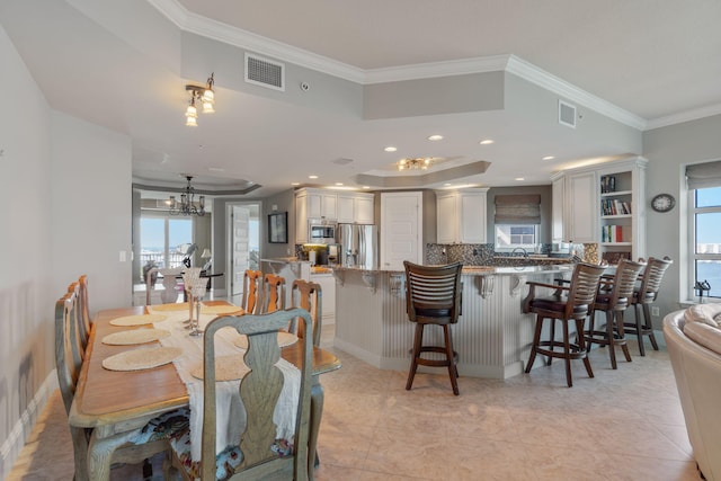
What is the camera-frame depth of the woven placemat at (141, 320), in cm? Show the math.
Opposite edges: (109, 322), (165, 318)
Real span across the view ≈ 37.9 cm
Span in pixels = √((165 − 109)² + (322 − 318)²) = 56 px
Focal length ≈ 360 px
Depth = focal length × real span / span in pixels = 360 × 37.9 / 56 = 243.6 cm
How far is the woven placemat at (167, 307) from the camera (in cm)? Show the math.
Opposite edges: (148, 309), (188, 306)
Real span across the view ≈ 32.2 cm
Span in pixels = √((188 − 148)² + (309 − 306)²) = 40 px
Depth = focal length × real span / span in pixels = 360 × 32.2 / 40 = 289.8 cm
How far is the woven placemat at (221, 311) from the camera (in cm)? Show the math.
Opposite edges: (200, 310), (242, 310)
Real span across the view ≈ 32.3 cm
Span in pixels = 242 − 200 = 42 px
Depth = focal length × real span / span in pixels = 360 × 32.3 / 42 = 276.9 cm
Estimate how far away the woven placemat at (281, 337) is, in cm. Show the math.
Opposite edges: (233, 342), (298, 338)
Real span across the view ≈ 35.3 cm
Span in pixels = √((298 − 233)² + (342 − 338)²) = 65 px
Depth = focal length × real span / span in pixels = 360 × 35.3 / 65 = 195.5 cm
